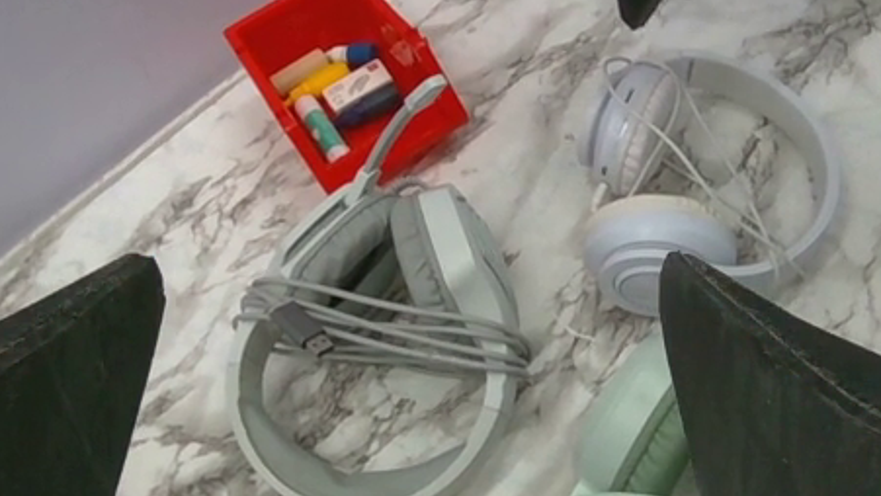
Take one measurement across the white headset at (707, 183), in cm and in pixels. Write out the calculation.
Actual size ~ 15.0 cm
Endpoints: (602, 189), (840, 176)
Size in the image = sqrt((840 - 602)**2 + (189 - 176)**2) = 238 px
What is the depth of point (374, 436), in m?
0.532
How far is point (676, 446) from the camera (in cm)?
38.8
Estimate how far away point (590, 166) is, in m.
0.567
